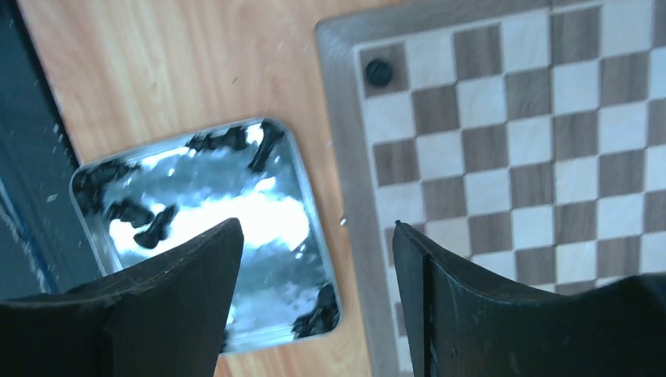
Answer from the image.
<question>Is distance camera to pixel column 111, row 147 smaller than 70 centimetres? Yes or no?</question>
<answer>yes</answer>
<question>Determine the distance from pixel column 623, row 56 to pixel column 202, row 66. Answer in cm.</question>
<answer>28.0 centimetres</answer>
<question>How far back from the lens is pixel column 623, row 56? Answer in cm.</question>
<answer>20.7 centimetres</answer>
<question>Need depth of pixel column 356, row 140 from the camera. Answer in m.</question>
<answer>0.230 metres</answer>
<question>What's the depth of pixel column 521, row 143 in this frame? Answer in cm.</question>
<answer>22.3 centimetres</answer>
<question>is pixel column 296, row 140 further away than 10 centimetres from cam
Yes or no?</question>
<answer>yes</answer>
